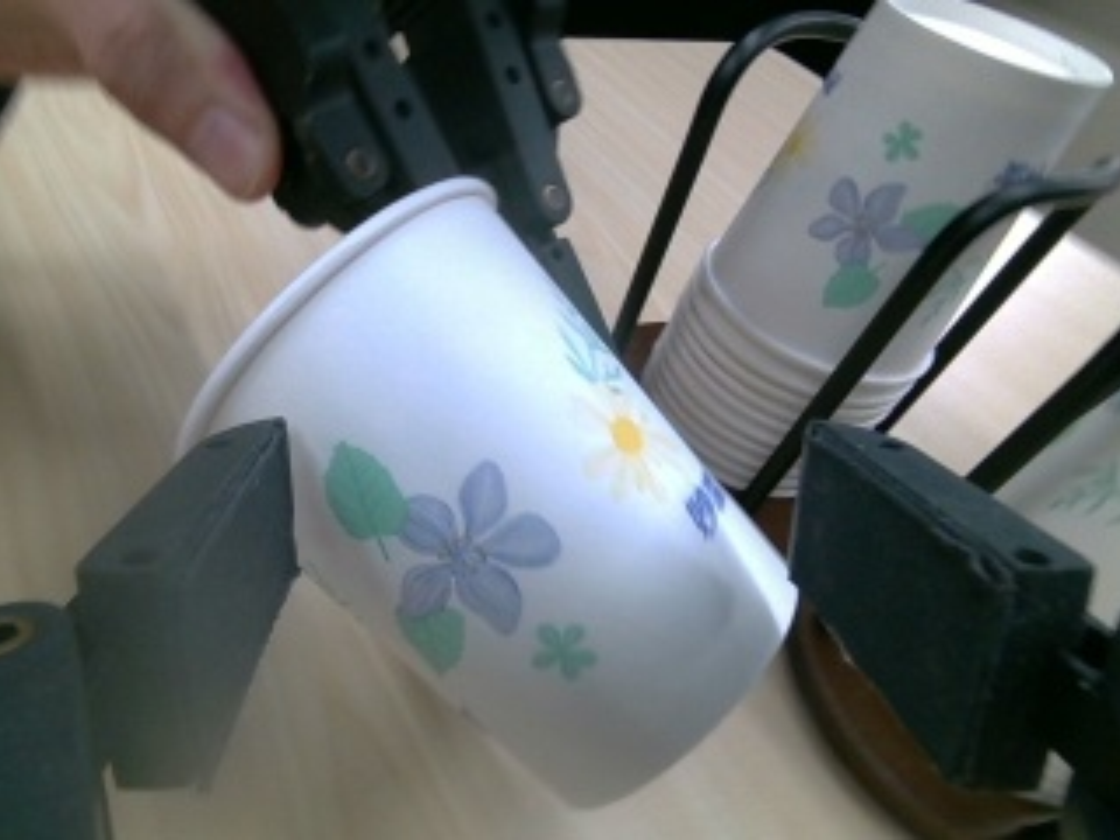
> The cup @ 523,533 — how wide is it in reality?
5.4cm.
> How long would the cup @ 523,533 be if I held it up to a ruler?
8.2cm.
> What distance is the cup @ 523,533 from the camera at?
10.2cm.
